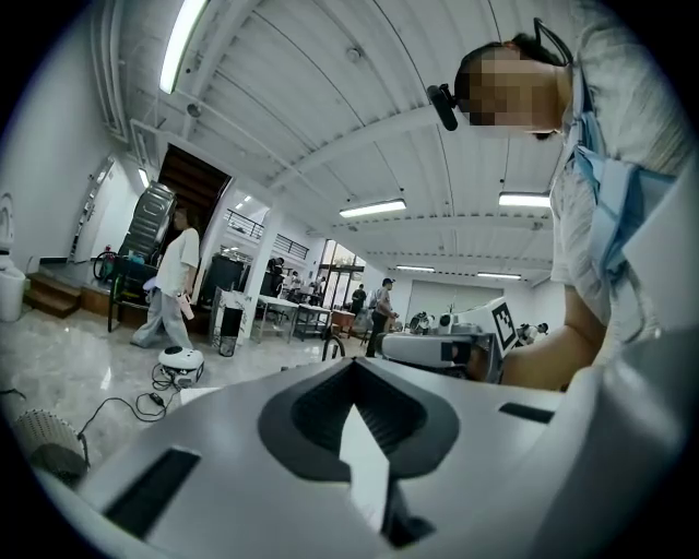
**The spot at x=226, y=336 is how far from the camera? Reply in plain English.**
1.85 metres or so.

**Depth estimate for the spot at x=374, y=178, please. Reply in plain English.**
Somewhere near 2.24 metres.

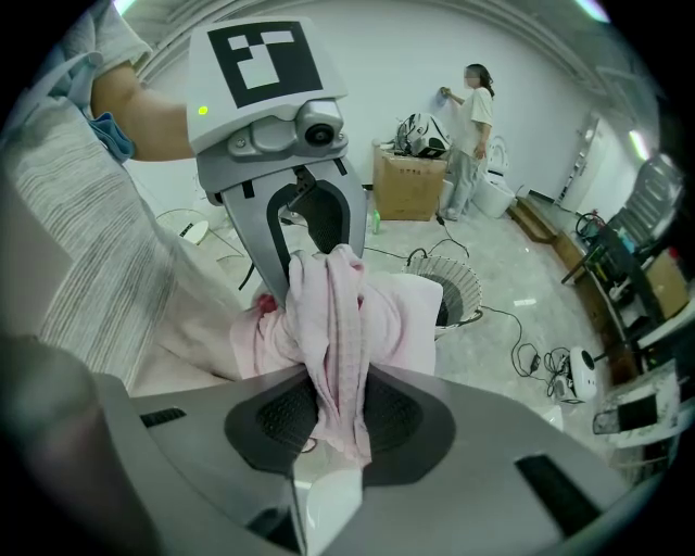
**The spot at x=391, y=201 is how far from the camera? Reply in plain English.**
1.48 metres or so.

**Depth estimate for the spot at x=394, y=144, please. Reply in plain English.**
Somewhere near 1.28 metres.

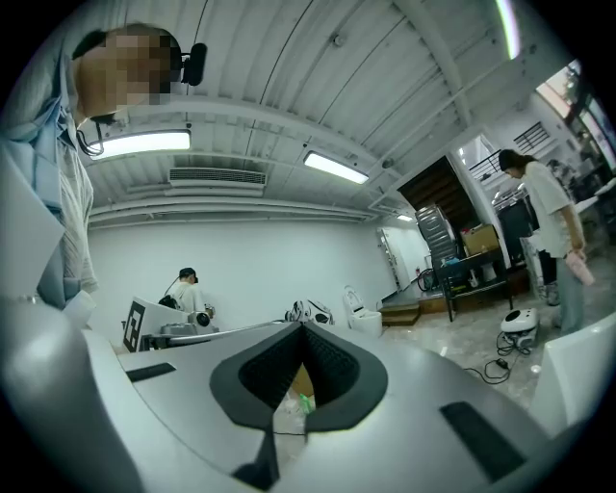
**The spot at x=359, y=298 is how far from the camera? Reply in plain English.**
2.73 metres or so.

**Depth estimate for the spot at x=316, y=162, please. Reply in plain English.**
Somewhere near 1.62 metres.

